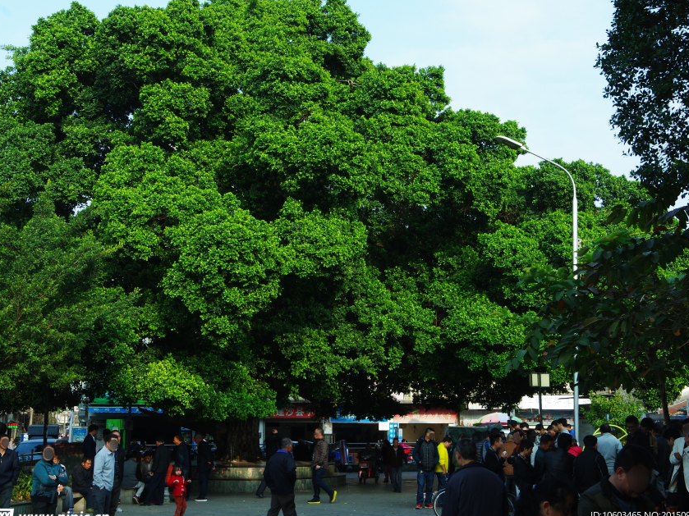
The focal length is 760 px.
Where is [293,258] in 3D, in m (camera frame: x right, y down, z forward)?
(-1.29, 0.00, 19.21)

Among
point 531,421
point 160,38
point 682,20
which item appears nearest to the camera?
point 682,20

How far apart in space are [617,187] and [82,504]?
18769mm

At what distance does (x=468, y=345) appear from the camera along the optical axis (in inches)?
865

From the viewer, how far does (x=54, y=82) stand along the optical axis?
860 inches

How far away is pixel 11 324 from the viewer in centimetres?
1474

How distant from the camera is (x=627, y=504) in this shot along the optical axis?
5.17 m

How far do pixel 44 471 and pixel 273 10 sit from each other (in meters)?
19.9

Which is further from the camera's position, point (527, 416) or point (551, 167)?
point (527, 416)

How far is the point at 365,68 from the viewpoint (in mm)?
26442

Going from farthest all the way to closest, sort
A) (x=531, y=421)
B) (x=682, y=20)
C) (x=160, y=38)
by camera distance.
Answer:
(x=531, y=421) > (x=160, y=38) > (x=682, y=20)

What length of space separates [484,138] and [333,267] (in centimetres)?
706

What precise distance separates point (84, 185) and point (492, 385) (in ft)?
49.0

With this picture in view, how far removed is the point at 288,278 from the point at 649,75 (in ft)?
40.8

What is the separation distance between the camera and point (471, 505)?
232 inches

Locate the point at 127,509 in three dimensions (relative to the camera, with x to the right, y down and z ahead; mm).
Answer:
(-5028, 5829, 17705)

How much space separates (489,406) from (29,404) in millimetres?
15247

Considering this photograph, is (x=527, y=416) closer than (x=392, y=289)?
No

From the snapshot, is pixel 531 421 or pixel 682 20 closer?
pixel 682 20

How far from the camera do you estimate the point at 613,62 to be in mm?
10554

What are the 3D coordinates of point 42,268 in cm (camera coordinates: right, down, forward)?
(-657, 23, 1658)

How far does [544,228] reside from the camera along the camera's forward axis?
22838 millimetres

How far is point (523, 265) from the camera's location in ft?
70.2
